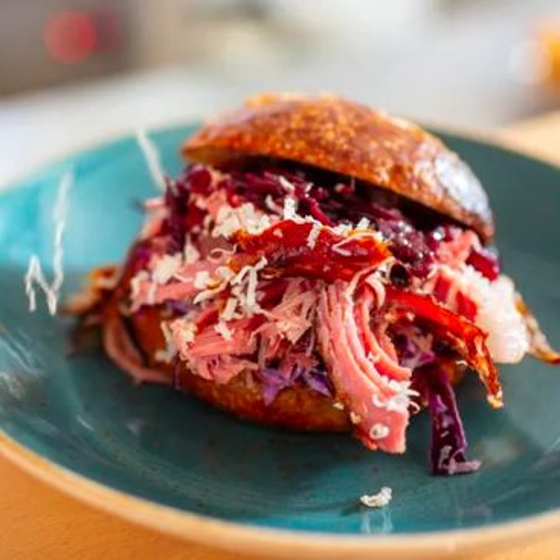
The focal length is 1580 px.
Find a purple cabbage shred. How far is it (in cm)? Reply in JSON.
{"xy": [444, 424], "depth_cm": 50.3}
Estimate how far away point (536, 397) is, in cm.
52.8
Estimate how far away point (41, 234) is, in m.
0.58
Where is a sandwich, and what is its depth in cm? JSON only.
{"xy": [318, 278], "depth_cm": 50.4}
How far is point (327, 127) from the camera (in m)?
0.53
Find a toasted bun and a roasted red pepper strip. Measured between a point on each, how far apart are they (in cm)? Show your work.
Toasted bun: pixel (347, 150), depth ≈ 51.9 cm
Roasted red pepper strip: pixel (307, 254), depth ≈ 50.1 cm
Gap in the image plane ≈ 3.7 cm
Depth gap = 51.9 - 50.1 = 1.8 cm
Straight-line distance = √(gap in the image plane² + depth gap²) = √(3.7² + 1.8²) = 4.1 cm
